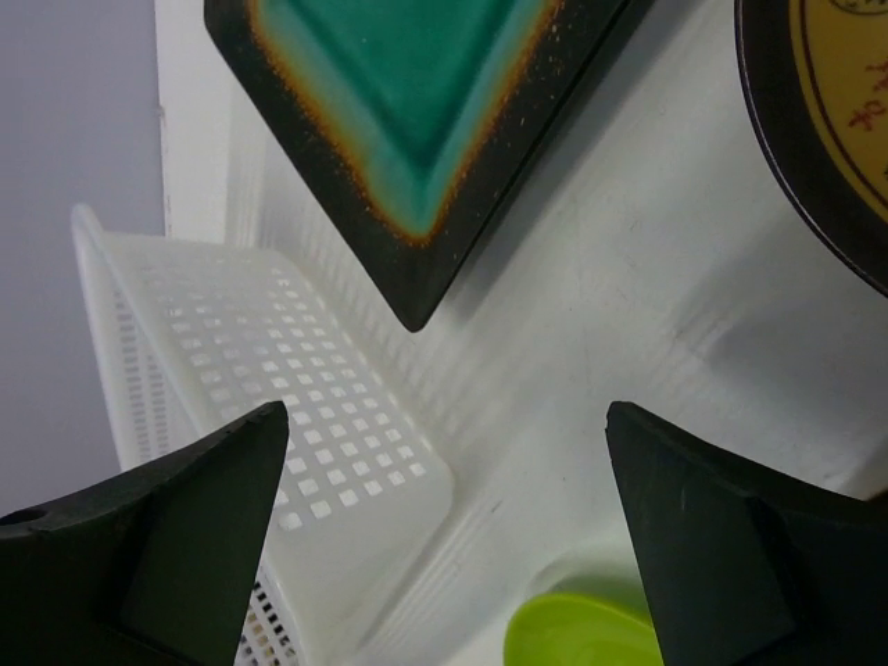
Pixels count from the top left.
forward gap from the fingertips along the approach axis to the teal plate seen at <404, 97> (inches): 5
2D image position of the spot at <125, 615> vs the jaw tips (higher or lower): lower
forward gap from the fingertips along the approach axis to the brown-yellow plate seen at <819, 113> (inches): 1
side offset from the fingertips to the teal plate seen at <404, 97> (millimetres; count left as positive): 15
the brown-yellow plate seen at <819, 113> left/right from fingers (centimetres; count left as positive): -8
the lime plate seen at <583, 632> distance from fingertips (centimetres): 14
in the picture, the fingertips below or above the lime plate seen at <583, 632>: above
